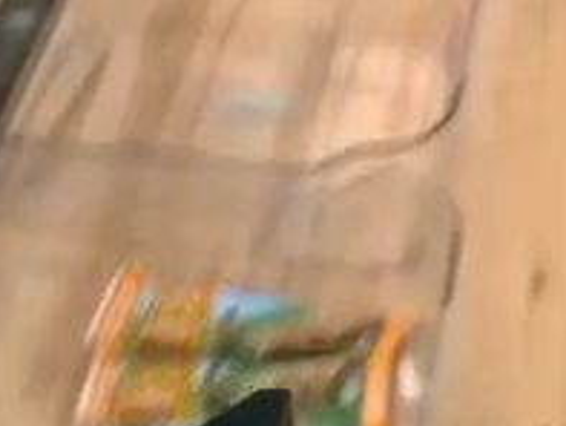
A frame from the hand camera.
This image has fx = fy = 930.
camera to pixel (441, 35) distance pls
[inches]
21.0 in

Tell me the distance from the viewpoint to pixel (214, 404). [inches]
15.6 in

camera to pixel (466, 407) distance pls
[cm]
40.3 cm

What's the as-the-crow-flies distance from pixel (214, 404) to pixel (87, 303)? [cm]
10.1 cm

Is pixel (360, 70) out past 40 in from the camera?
nope

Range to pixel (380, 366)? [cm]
38.9 cm

